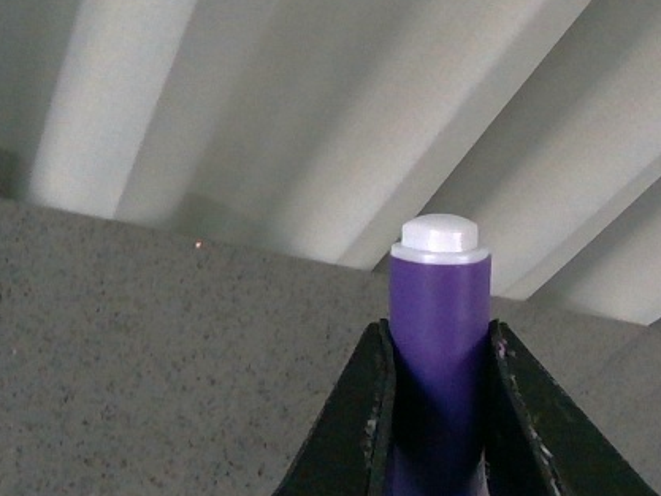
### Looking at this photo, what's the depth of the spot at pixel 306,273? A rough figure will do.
The distance from the camera to the spot at pixel 306,273 comes out to 17in.

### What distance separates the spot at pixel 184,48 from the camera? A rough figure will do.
Relative to the camera, the spot at pixel 184,48 sits at a depth of 12in.

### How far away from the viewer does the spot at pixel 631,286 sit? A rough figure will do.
The camera sees the spot at pixel 631,286 at a depth of 22in.

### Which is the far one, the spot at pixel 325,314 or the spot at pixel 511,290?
Measured from the camera, the farther of the spot at pixel 325,314 and the spot at pixel 511,290 is the spot at pixel 511,290.

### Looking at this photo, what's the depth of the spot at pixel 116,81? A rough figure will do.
The camera is separated from the spot at pixel 116,81 by 12in.

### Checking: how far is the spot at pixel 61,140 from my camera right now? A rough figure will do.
Seen from the camera, the spot at pixel 61,140 lies at a depth of 14in.

